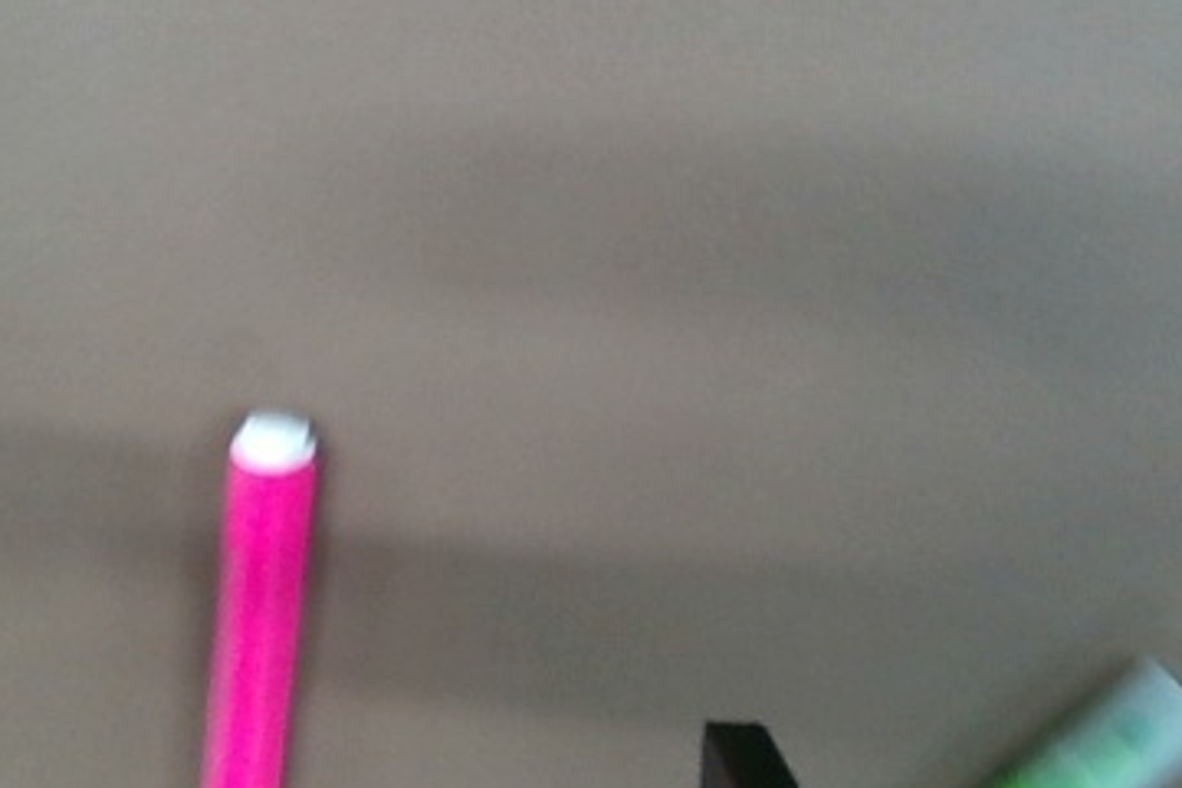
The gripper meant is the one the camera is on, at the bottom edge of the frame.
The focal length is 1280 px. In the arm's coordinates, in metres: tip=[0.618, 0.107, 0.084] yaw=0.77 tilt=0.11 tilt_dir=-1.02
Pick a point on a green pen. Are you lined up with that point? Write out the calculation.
Green pen: at (1144, 730)
Spot straight below the gripper: (374, 505)
Gap right in the image: about 0.150 m
Gap up in the image: about -0.046 m
Image right, in the arm's axes = (cos(yaw), sin(yaw)) = (cos(0.77), sin(0.77)) = (0.718, 0.696)
Image up, in the arm's axes = (-sin(yaw), cos(yaw)) = (-0.696, 0.718)
Move = gap right * image right + gap up * image up = 0.150 * (0.718, 0.696) + (-0.046) * (-0.696, 0.718) = (0.140, 0.071) m
Target = tip + move = (0.618, 0.107) + (0.140, 0.071) = (0.758, 0.178) m
Length of the move = sqrt(0.140^2 + 0.071^2) = 0.157 m
Lined up (within 0.02 m)? 0.157 >= 0.02, so no
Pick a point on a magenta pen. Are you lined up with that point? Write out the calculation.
Magenta pen: at (267, 517)
Spot straight below the gripper: (374, 505)
Gap right in the image: about -0.020 m
Gap up in the image: about 0.001 m
Image right, in the arm's axes = (cos(yaw), sin(yaw)) = (cos(0.77), sin(0.77)) = (0.718, 0.696)
Image up, in the arm's axes = (-sin(yaw), cos(yaw)) = (-0.696, 0.718)
Move = gap right * image right + gap up * image up = -0.020 * (0.718, 0.696) + 0.001 * (-0.696, 0.718) = (-0.015, -0.013) m
Target = tip + move = (0.618, 0.107) + (-0.015, -0.013) = (0.603, 0.094) m
Length of the move = sqrt((-0.015)^2 + (-0.013)^2) = 0.01985 m
Lined up (within 0.02 m)? 0.01985 < 0.02, so yes
